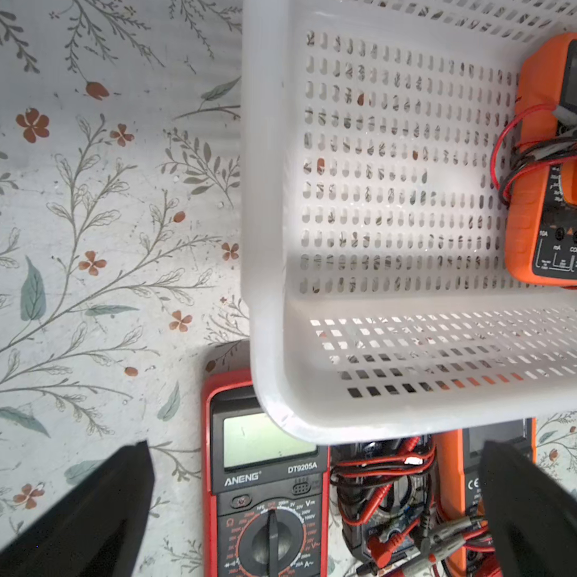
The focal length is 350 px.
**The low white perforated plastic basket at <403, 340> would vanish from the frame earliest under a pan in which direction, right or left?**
left

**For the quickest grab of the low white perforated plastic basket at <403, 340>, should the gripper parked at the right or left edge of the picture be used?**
right

